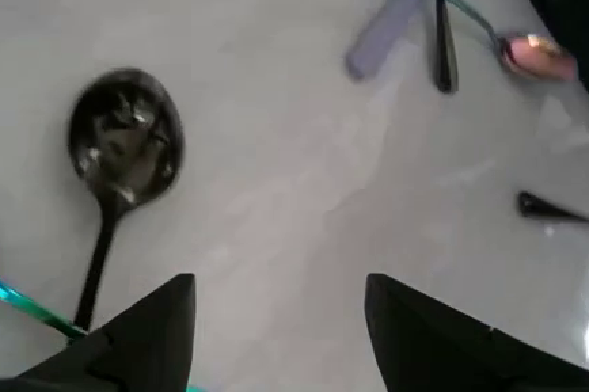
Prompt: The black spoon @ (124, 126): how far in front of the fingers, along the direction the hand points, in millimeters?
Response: 67 mm

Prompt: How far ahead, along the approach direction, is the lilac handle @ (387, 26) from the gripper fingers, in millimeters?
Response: 206 mm

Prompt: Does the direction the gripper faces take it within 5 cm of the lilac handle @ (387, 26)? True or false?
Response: false

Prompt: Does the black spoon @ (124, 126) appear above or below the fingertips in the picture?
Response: above

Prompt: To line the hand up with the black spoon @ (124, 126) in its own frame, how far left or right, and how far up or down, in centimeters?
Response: left by 5.3 cm, up by 3.1 cm

